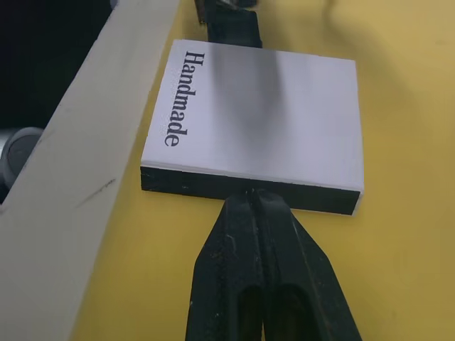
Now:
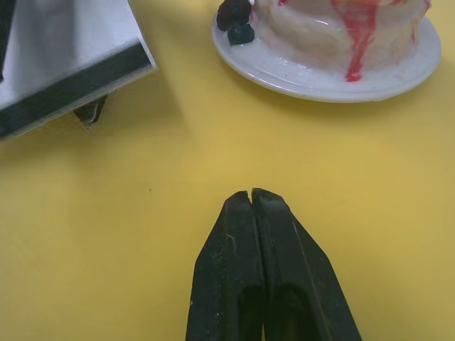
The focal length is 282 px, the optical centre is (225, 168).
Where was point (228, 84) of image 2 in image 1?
out of view
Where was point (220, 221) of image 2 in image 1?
on the gripper
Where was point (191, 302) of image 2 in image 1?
on the gripper
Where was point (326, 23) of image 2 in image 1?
out of view
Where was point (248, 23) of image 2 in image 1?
out of view
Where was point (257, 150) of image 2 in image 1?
out of view
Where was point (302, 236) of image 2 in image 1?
on the gripper
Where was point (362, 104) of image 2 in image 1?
out of view
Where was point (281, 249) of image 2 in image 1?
on the gripper
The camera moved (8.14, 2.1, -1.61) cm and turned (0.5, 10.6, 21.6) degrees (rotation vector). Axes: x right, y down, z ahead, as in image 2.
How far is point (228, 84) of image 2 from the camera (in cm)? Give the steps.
Match in image 1: out of view, so can't triangulate
Estimated depth ~ 15.0 cm
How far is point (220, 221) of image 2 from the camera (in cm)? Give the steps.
Match in image 1: it moves with the camera, so can't triangulate
Estimated depth ~ 7.6 cm
